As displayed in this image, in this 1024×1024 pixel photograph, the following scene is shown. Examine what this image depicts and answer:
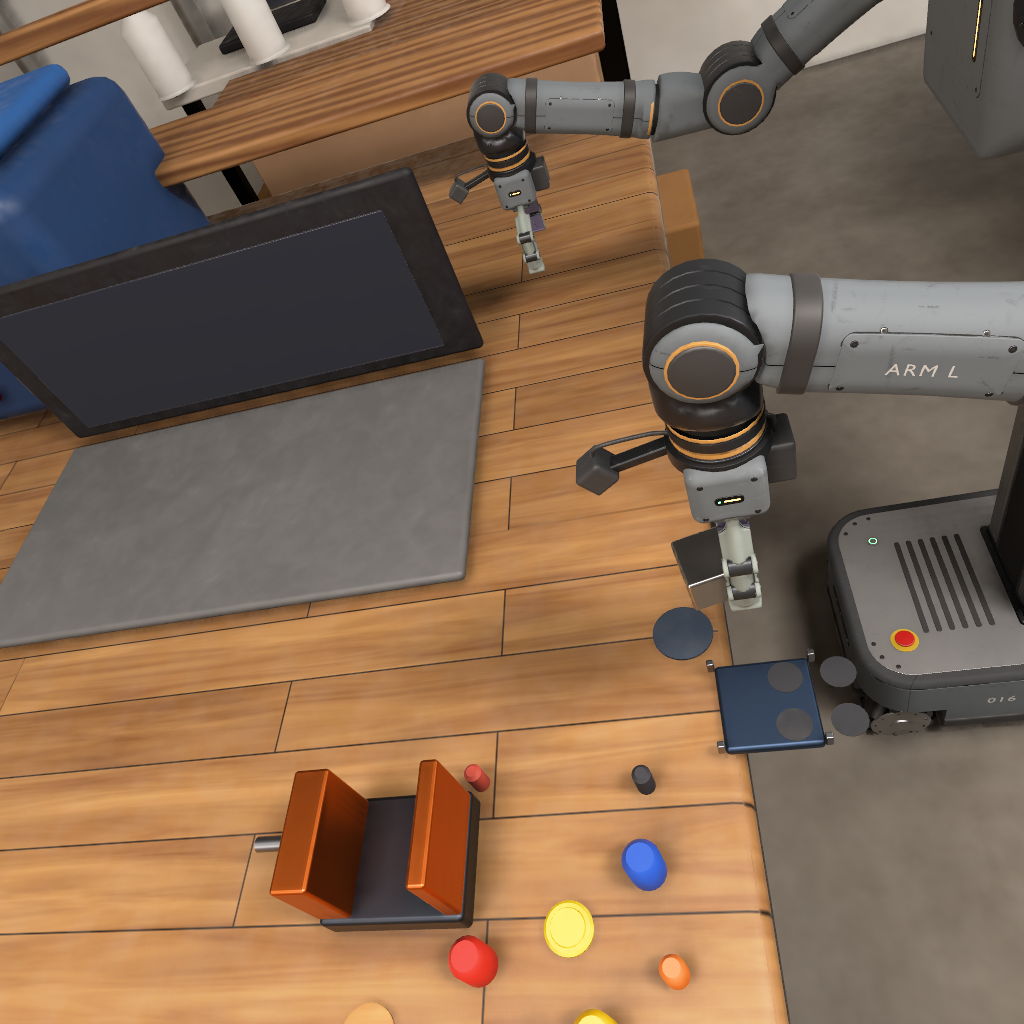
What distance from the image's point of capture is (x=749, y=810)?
2.576 ft

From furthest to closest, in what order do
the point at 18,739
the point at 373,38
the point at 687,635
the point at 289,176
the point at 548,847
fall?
the point at 289,176 → the point at 373,38 → the point at 18,739 → the point at 687,635 → the point at 548,847

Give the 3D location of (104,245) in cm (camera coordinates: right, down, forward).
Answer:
(-79.7, -52.1, 153.1)

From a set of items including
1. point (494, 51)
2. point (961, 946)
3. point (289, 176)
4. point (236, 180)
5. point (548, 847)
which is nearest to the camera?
point (548, 847)

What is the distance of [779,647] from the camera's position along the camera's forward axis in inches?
70.14

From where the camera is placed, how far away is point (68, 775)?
106.8 cm

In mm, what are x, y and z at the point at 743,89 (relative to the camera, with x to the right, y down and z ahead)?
(292, -534, 989)

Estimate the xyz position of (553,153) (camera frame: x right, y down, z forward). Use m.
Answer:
(0.094, -0.812, 1.773)

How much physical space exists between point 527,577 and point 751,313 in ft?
2.161

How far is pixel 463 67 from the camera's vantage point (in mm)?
1553

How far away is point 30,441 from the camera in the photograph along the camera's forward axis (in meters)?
1.671

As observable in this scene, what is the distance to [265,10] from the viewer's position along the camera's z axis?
265.9 centimetres

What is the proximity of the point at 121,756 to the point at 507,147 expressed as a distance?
98.3cm

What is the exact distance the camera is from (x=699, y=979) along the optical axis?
70.2 cm

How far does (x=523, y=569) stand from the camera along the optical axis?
3.455 ft

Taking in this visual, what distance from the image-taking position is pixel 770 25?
96.8 centimetres

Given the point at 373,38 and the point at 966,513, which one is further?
the point at 373,38

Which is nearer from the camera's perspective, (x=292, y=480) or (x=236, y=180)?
(x=292, y=480)

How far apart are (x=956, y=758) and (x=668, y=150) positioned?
106.20 inches

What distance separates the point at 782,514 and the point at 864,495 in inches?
7.96

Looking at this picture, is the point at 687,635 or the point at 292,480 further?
the point at 292,480

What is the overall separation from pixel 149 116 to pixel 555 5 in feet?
9.273

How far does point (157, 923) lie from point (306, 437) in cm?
75.7
